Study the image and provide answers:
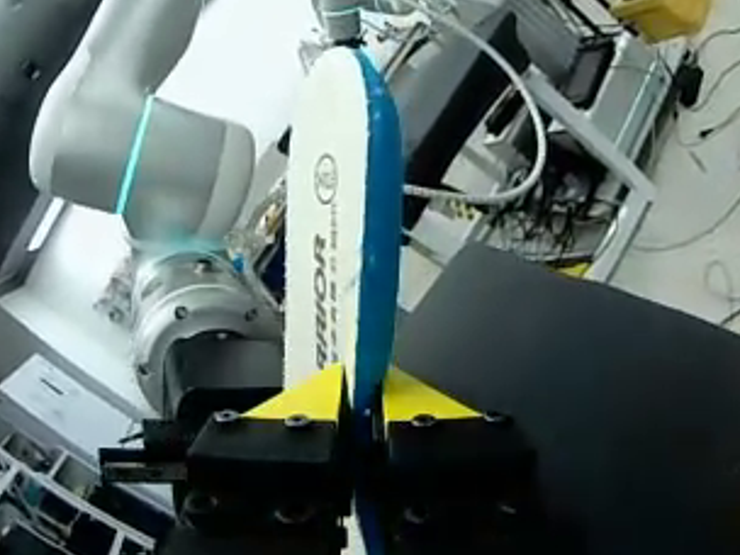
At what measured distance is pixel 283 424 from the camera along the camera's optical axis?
9.1cm

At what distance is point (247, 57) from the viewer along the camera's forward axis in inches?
167.70

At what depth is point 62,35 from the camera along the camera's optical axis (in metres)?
3.465

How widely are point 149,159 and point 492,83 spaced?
105.3 cm

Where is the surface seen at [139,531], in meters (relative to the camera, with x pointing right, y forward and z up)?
(-1.586, 3.090, -1.886)

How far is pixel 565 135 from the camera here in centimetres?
158.9

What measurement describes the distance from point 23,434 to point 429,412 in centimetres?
430.9

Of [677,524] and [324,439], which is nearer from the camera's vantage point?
[324,439]

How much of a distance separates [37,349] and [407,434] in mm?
4960

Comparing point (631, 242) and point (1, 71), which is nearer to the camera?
point (631, 242)

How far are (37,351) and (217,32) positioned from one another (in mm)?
3408

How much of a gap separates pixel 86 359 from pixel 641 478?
15.976 ft

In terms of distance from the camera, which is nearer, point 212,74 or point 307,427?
point 307,427

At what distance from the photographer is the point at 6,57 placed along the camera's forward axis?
9.709ft

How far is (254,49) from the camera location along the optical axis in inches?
167.37

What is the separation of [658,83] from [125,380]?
464.6 centimetres

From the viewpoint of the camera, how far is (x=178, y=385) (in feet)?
0.723

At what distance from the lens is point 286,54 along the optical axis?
4.287m

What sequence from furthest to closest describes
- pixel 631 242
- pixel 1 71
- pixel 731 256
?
1. pixel 1 71
2. pixel 631 242
3. pixel 731 256

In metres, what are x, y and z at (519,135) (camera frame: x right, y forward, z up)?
(0.606, 1.950, 0.558)

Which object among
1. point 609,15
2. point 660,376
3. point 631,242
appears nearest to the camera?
point 660,376

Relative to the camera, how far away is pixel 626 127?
1.485 metres

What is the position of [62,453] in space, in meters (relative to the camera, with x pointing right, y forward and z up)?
(-2.288, 3.258, -1.452)
